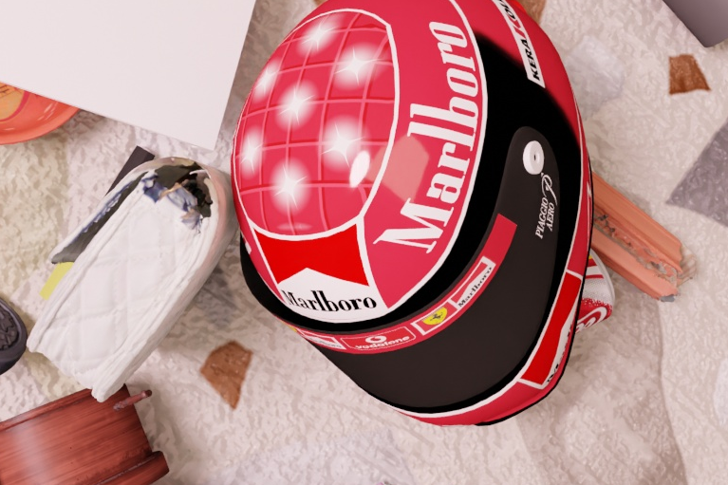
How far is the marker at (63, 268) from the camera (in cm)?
61.3
